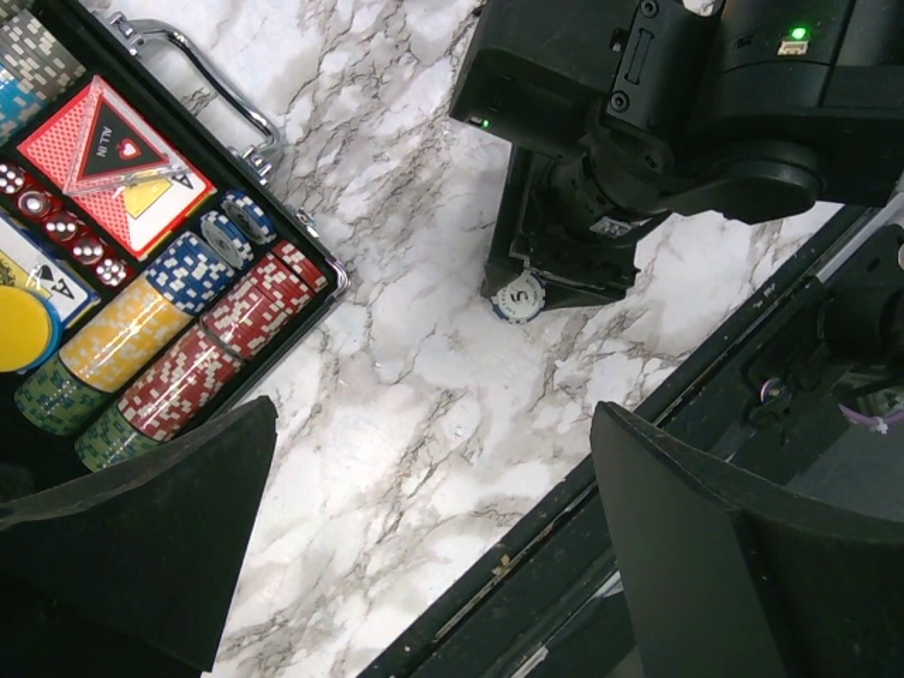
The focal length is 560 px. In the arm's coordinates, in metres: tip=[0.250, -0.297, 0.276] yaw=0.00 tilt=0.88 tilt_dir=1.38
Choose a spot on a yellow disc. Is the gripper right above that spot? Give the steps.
Yellow disc: at (26, 325)
Spot straight below the gripper: (369, 364)
Error right in the picture ≈ -0.202 m
Error up in the picture ≈ 0.028 m
Picture right, in the arm's axes = (cos(yaw), sin(yaw)) = (cos(0.00), sin(0.00)) = (1.000, 0.000)
Picture up, in the arm's axes = (-sin(yaw), cos(yaw)) = (0.000, 1.000)
Move = error right × picture right + error up × picture up = -0.202 × (1.000, 0.000) + 0.028 × (0.000, 1.000) = (-0.202, 0.028) m
New position = tip + move = (0.250, -0.297) + (-0.202, 0.028) = (0.048, -0.269) m
Length of the move = √((-0.202)² + 0.028²) = 0.204 m
Lined up (within 0.02 m)? 0.204 ≥ 0.02, so no
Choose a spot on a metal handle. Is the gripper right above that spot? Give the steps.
Metal handle: at (136, 34)
Spot straight below the gripper: (369, 364)
Error right in the picture ≈ -0.141 m
Error up in the picture ≈ 0.205 m
Picture right, in the arm's axes = (cos(yaw), sin(yaw)) = (cos(0.00), sin(0.00)) = (1.000, 0.000)
Picture up, in the arm's axes = (-sin(yaw), cos(yaw)) = (0.000, 1.000)
Move = error right × picture right + error up × picture up = -0.141 × (1.000, 0.000) + 0.205 × (0.000, 1.000) = (-0.141, 0.205) m
New position = tip + move = (0.250, -0.297) + (-0.141, 0.205) = (0.109, -0.092) m
Length of the move = √((-0.141)² + 0.205²) = 0.249 m
Lined up (within 0.02 m)? 0.249 ≥ 0.02, so no
